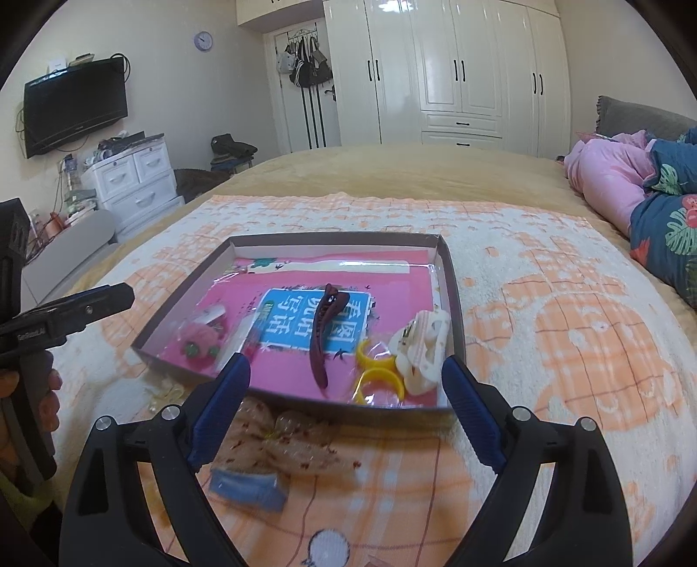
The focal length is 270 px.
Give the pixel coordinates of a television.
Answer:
(74,105)

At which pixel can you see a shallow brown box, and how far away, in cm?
[453,301], 22.5 cm

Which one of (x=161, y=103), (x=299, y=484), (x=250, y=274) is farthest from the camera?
(x=161, y=103)

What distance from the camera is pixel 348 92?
2.073 metres

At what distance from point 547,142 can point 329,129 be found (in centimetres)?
241.0

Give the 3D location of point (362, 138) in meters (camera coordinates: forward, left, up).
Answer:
(2.326, -0.159, 1.453)

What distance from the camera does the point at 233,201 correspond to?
681 millimetres

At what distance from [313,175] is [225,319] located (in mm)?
682

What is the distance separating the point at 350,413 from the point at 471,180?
0.752 meters

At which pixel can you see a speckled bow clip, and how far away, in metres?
(288, 443), 0.141 metres

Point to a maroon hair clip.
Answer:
(316,346)

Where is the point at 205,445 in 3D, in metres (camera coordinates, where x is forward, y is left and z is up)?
(0.063, 0.043, -0.048)

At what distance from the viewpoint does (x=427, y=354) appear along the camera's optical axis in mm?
184

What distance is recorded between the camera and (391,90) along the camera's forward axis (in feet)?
6.462

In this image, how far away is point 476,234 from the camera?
1.232 feet

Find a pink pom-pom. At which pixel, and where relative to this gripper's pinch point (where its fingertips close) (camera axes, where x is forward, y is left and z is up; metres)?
(201,338), offset (0.093, 0.137, -0.012)

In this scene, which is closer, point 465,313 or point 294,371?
point 294,371

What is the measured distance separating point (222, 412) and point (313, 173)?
892 millimetres

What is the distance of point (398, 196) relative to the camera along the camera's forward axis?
56.4 cm

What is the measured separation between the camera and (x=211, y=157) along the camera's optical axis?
201.2 cm

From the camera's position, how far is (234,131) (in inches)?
87.62

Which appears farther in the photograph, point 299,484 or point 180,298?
point 180,298
